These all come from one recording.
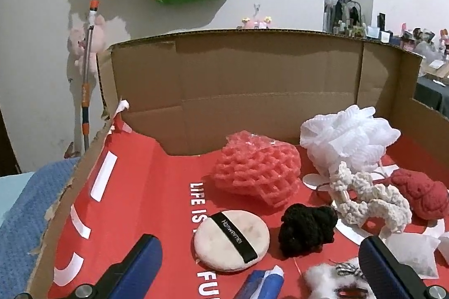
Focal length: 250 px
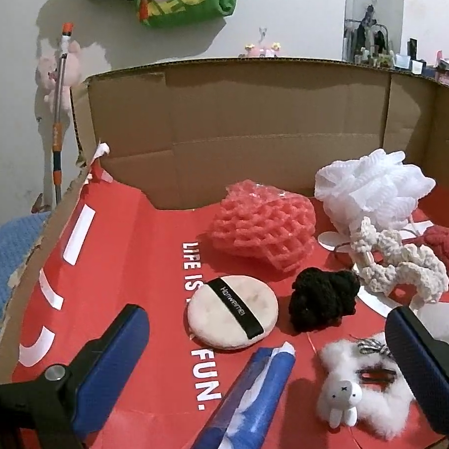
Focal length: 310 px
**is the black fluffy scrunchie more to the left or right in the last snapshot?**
Right

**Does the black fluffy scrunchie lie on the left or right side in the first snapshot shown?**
Right

